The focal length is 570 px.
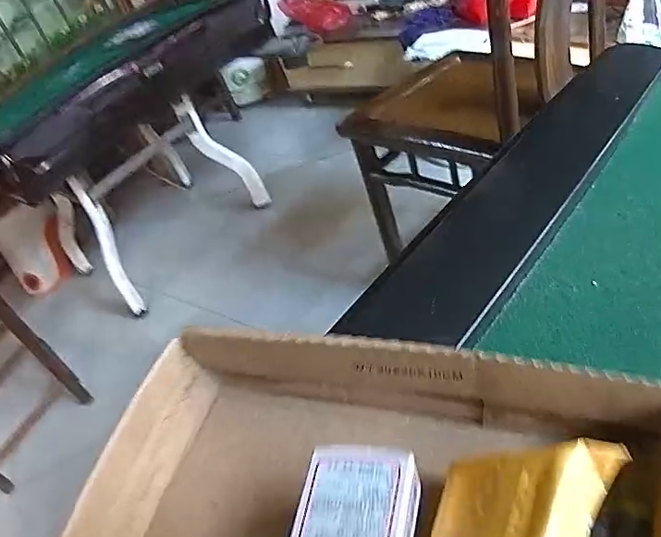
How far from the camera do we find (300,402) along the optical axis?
0.771 feet

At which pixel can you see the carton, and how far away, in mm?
(358, 522), 154 mm

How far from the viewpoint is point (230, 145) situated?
2.55m

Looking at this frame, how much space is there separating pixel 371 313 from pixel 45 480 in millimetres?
1448

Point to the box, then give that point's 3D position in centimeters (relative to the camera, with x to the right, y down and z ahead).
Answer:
(150, 476), at (-7.6, 8.3, 21.6)

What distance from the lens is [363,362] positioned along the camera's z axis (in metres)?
0.21

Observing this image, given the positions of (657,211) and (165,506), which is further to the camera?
(657,211)

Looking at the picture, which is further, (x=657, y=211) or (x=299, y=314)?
(x=299, y=314)

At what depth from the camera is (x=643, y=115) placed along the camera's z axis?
1.226ft

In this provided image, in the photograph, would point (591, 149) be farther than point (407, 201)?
No

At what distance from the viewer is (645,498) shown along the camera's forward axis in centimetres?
15.5

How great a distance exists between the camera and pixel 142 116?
1.43 m

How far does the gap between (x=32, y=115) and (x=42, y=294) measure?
1.12 m

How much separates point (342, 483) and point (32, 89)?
1.96 m

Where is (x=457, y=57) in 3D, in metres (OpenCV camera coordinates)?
(0.285, -0.516, 1.275)

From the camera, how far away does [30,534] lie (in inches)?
48.50

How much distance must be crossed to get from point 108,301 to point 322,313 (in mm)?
867

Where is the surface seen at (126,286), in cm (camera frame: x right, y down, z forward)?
(-63.3, 3.4, 170.1)

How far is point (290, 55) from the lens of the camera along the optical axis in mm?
1596
